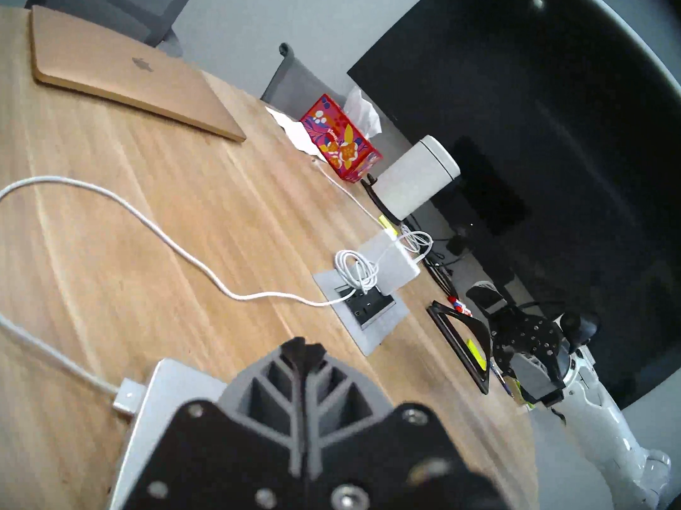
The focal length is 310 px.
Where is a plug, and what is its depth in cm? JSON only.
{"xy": [129, 396], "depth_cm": 14.6}
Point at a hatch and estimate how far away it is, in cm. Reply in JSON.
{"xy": [372, 325], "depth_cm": 42.6}
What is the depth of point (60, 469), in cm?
11.2
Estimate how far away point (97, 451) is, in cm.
13.0
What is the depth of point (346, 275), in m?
0.441
